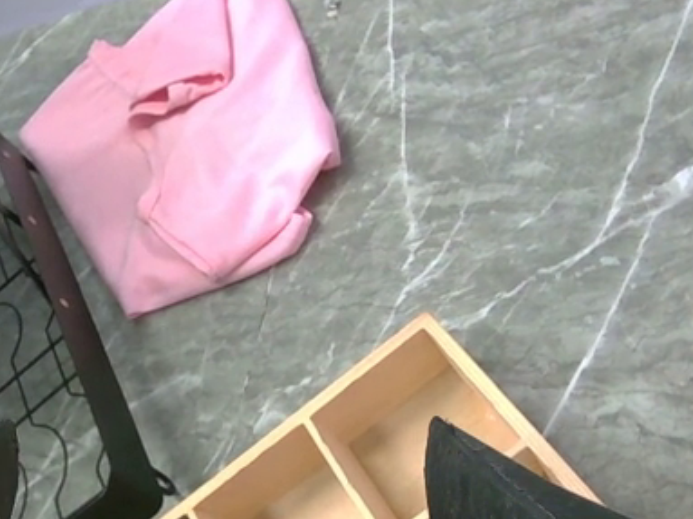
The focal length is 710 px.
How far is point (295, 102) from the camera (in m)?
0.487
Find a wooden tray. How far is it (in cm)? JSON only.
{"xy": [322, 500], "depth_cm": 38.3}
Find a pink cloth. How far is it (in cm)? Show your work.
Position in the image: (181, 147)
Edges: (66, 215), (311, 68)
Apparent span = √((311 - 66)² + (215 - 68)²) = 286 px
Actual span ≈ 22.5 cm
Distance = focal length · actual span / apparent span = 710 · 22.5 / 286 = 55.9 cm
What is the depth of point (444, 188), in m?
0.428
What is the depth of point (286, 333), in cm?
44.2
